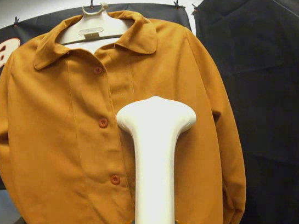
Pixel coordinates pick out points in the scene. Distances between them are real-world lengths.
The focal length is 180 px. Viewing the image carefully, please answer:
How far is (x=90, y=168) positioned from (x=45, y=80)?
19.4cm

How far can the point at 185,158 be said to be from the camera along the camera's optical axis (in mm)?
275

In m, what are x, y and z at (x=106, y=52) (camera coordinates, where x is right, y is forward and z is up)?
(-0.074, 0.296, 0.122)

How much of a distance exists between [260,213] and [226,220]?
38.4 centimetres

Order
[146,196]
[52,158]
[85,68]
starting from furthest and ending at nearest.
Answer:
[85,68], [52,158], [146,196]

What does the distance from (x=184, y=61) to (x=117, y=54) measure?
0.121 metres

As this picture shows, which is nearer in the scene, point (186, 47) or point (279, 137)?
point (186, 47)

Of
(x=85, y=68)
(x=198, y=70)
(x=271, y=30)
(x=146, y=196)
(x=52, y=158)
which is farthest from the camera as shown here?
(x=271, y=30)

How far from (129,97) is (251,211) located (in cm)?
75.8

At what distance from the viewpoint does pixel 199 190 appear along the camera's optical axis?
26.4 cm

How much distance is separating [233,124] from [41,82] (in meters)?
0.363

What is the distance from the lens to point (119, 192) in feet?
0.810

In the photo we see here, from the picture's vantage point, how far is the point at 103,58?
294mm

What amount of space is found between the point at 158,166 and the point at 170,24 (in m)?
0.372

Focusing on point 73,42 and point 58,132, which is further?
point 73,42

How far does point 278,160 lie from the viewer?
0.501 m

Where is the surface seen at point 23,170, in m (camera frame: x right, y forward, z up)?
(-0.214, 0.232, -0.099)

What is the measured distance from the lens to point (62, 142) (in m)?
0.257

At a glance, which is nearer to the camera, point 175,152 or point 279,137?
point 175,152

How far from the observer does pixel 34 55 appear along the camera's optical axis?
11.45 inches

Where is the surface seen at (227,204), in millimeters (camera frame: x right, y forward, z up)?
(176, 319, -228)

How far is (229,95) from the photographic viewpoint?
0.821 metres

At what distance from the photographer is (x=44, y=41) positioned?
289 mm
